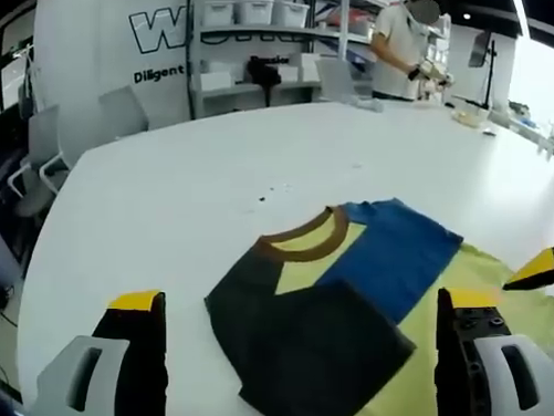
what's the real distance the spot at pixel (103, 147) to the spot at pixel (136, 30)
1) 43.4cm
2) 88.2cm
3) 363.3cm
4) 179.0cm
4) 179.0cm

Which of the two, the spot at pixel (103, 147) or the spot at pixel (136, 30), is further from the camera?
1) the spot at pixel (103, 147)
2) the spot at pixel (136, 30)
2) the spot at pixel (136, 30)

does the camera sit more than 10cm from the spot at pixel (112, 260)
1) Yes
2) No
1) Yes

